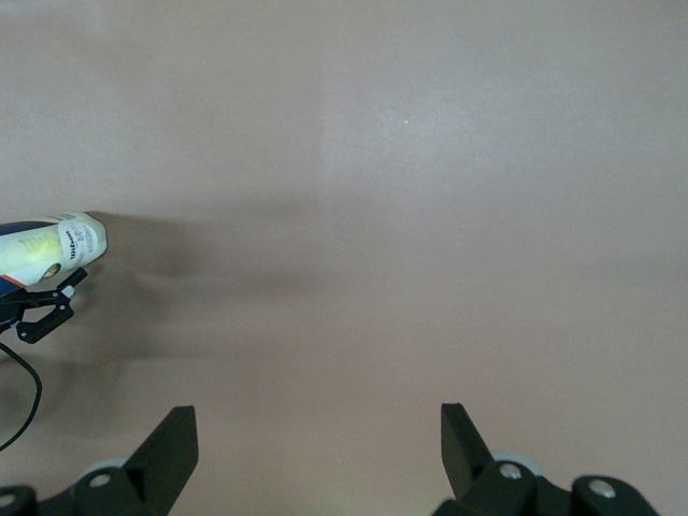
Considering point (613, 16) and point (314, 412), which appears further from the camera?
point (314, 412)

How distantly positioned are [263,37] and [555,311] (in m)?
0.549

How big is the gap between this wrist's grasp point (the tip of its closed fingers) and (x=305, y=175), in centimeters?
43.8

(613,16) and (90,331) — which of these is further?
(90,331)

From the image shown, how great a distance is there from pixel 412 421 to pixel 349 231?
31.4 cm

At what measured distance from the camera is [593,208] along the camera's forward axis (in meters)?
0.569

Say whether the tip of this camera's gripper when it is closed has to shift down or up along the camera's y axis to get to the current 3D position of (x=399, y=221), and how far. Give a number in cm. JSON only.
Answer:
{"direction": "up", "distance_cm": 11.2}

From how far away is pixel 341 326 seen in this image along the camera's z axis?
0.612 meters

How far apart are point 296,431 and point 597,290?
0.498m

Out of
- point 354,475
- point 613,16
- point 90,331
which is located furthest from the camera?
point 354,475

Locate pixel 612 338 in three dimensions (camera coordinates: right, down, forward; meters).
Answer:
(0.393, 0.116, 0.611)

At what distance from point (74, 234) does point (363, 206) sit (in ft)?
1.187

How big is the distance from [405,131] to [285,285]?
0.269m

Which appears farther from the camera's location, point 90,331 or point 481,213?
point 90,331

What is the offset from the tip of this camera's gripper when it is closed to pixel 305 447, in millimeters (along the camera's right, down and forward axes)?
(-54, 239, 494)

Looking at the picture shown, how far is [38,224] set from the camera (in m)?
0.458

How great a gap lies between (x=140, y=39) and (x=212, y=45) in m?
0.092

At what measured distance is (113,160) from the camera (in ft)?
1.842

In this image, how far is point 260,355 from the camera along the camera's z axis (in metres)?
0.623

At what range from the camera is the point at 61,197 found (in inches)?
22.55

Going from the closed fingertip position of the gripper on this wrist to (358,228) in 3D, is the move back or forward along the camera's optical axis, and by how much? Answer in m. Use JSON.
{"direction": "forward", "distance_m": 0.416}

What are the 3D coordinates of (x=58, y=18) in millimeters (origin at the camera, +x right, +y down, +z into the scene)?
(-364, -305, 522)

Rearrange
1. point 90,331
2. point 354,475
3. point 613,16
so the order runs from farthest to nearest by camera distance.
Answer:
point 354,475, point 90,331, point 613,16

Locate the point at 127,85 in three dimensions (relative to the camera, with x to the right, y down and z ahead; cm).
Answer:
(-28.7, -22.8, 53.9)

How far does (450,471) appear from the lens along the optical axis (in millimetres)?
131

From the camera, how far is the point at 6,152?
0.559m

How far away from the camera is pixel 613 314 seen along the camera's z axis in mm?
602
